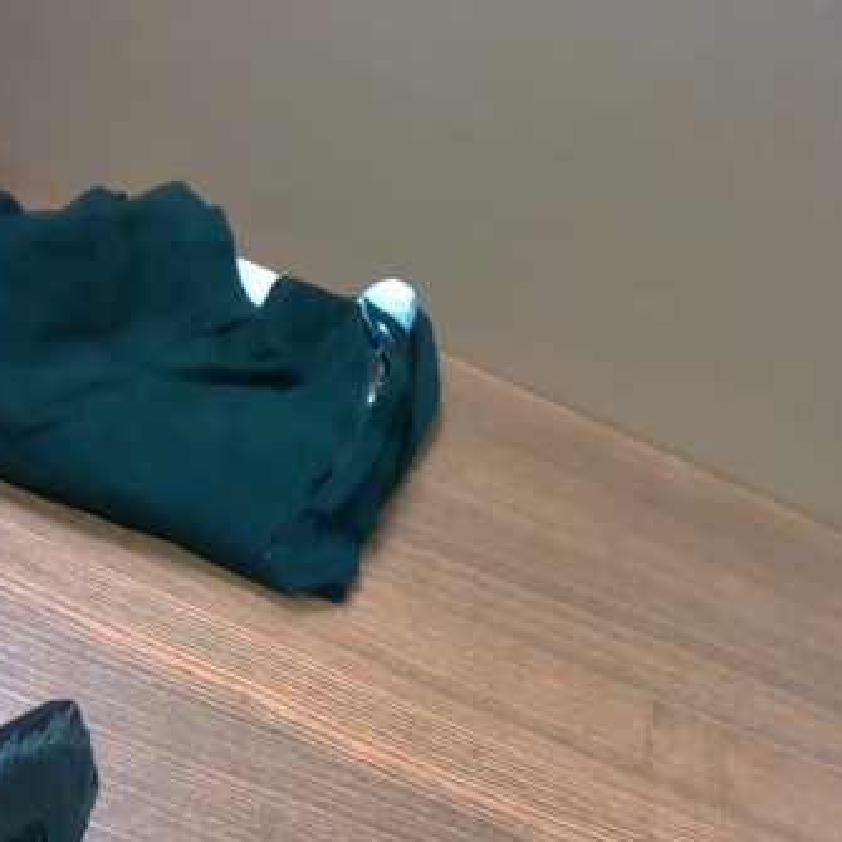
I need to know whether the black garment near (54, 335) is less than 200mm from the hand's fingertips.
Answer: No.
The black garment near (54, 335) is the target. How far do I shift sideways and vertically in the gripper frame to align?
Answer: Left by 202mm, down by 43mm.
